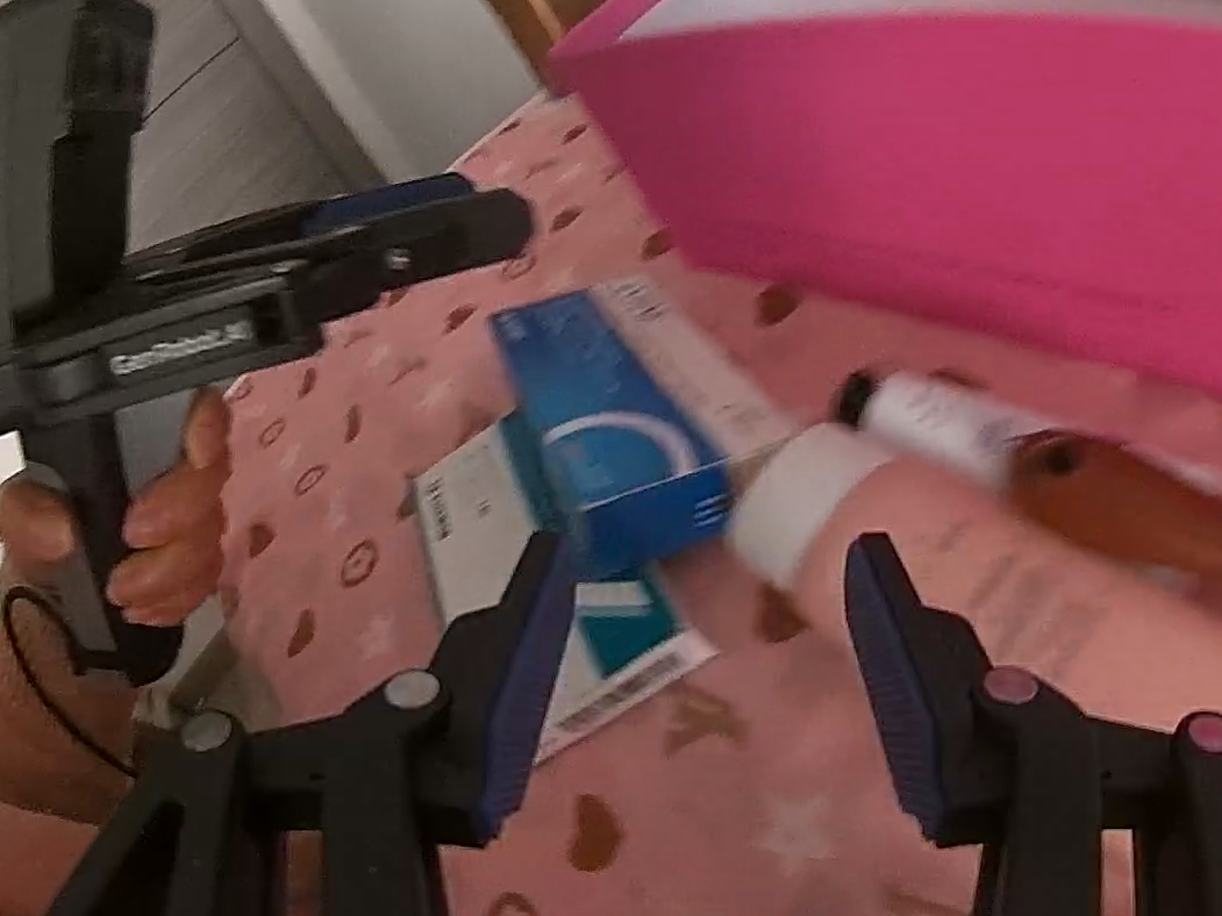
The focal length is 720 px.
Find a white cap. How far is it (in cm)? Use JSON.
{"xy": [795, 494], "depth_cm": 15.9}
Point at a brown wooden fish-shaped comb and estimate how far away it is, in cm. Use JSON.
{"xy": [1073, 484], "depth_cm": 13.2}
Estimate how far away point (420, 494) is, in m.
0.235
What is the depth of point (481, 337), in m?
0.322
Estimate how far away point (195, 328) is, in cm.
11.6
